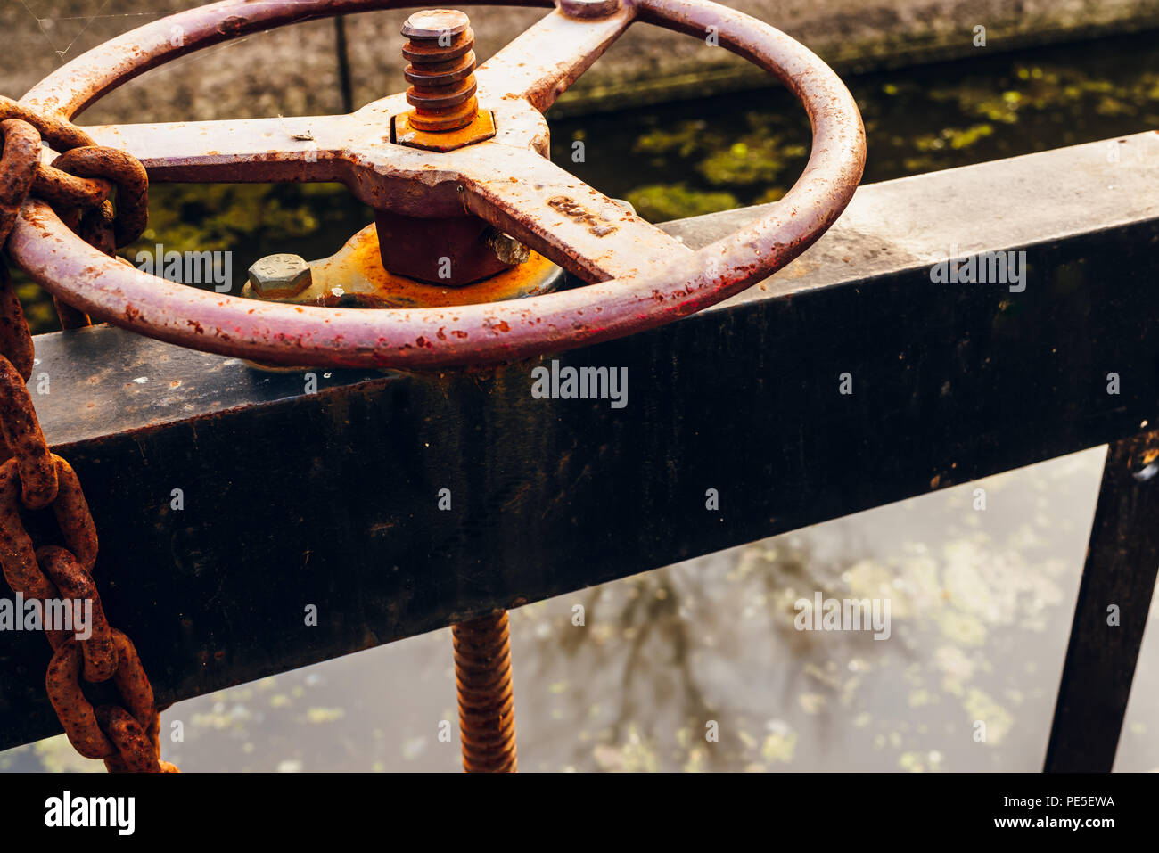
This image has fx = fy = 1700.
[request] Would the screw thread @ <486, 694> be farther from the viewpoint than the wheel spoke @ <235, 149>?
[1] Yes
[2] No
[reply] 1
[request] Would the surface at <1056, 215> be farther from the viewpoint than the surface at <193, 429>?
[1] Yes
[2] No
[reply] 1
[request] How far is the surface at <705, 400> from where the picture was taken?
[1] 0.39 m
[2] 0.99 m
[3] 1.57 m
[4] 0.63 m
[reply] 2
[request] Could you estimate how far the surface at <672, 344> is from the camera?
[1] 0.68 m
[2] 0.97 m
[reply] 2
